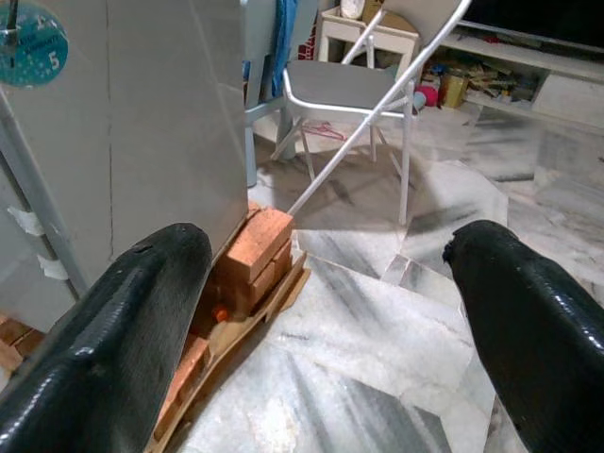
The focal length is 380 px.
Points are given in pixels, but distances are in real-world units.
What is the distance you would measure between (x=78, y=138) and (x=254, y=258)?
1.687 feet

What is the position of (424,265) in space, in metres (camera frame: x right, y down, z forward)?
(0.377, 0.134, 1.173)

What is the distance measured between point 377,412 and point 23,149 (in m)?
0.806

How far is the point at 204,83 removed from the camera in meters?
0.618

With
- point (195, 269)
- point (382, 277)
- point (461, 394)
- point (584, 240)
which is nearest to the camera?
point (195, 269)

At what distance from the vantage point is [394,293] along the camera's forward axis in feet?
3.552

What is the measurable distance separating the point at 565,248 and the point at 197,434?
4.181 ft

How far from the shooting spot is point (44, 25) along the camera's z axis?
33.9cm

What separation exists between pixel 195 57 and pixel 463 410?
0.898m

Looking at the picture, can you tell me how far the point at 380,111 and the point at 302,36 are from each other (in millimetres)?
457

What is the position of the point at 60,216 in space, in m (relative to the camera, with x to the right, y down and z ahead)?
(-0.263, -0.006, 0.420)

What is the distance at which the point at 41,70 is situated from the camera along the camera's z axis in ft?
1.138

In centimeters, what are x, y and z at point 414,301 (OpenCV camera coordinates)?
(31.7, 22.2, 106.7)

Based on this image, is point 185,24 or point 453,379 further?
point 453,379

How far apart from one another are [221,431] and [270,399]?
0.118 metres

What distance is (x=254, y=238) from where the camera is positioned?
0.922 meters

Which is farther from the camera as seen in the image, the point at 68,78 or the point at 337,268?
the point at 337,268

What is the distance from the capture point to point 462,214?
1.385 m

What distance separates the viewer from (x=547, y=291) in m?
0.068

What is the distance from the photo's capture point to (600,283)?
1.186m

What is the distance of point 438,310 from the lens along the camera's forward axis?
41.40 inches

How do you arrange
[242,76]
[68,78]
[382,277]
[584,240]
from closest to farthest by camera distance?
[68,78] < [242,76] < [382,277] < [584,240]

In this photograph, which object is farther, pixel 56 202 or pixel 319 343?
pixel 319 343
